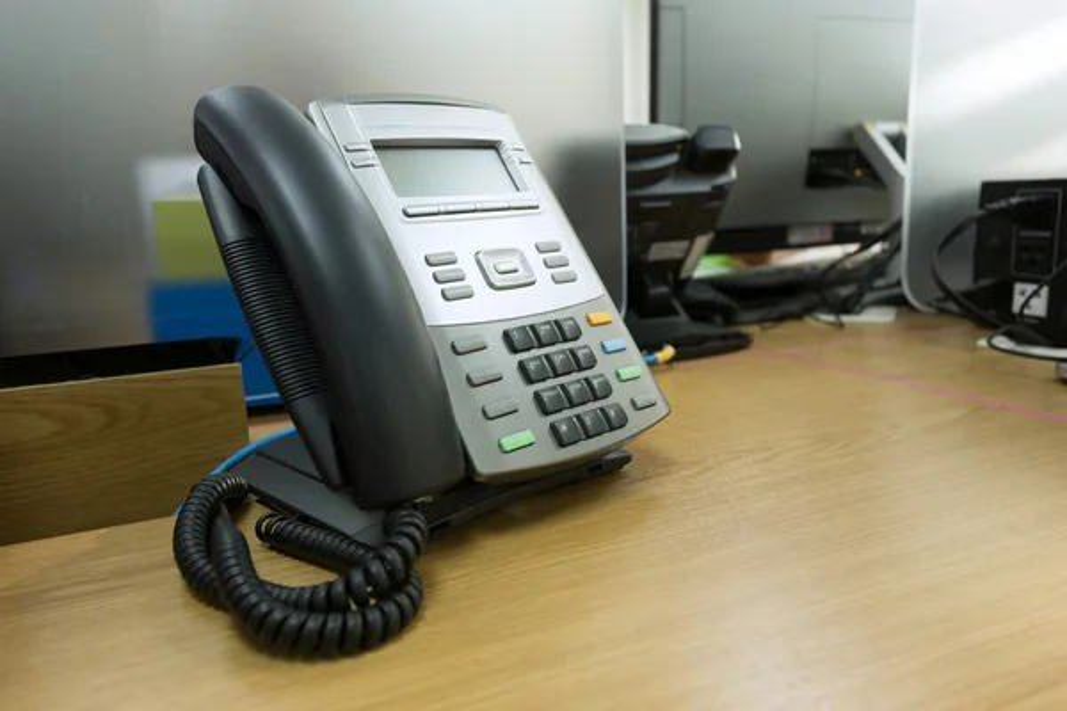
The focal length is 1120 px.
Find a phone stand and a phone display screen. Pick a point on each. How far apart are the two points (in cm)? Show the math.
Phone stand: pixel (344, 516), depth ≈ 47.2 cm
Phone display screen: pixel (445, 171), depth ≈ 58.2 cm
Offset across the image ≈ 16.7 cm
Depth offset = 58.2 - 47.2 = 11.0 cm
Total distance = sqrt(offset across the image^2 + depth offset^2) = sqrt(16.7^2 + 11.0^2) = 20.0 cm
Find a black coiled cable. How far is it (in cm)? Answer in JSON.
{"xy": [301, 608], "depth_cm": 41.4}
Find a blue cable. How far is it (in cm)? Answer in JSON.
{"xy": [248, 454], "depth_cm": 55.0}
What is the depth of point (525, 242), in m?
0.576
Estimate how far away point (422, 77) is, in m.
0.752
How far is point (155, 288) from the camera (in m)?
0.690
